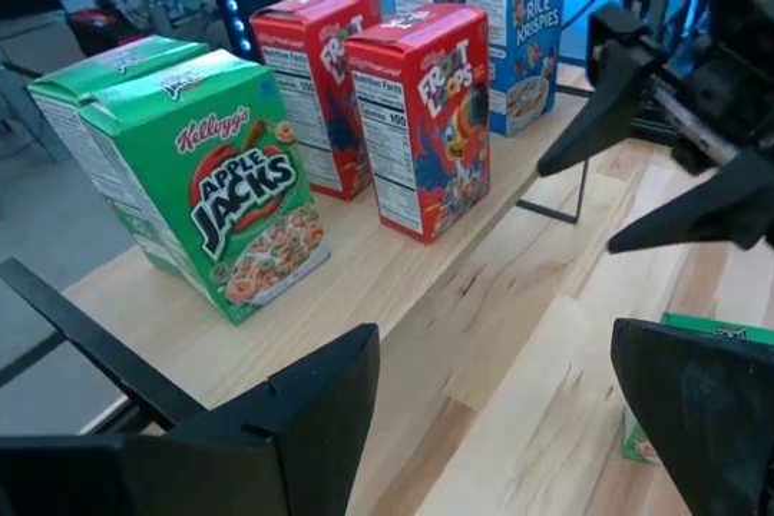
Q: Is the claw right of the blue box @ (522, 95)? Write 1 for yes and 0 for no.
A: 0
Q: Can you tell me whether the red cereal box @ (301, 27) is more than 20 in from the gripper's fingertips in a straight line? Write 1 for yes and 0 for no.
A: 0
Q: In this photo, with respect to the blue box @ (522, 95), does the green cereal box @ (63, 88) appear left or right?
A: left
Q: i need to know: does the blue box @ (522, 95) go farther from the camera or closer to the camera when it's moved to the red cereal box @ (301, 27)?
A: closer
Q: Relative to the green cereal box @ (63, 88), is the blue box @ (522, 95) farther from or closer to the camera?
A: farther
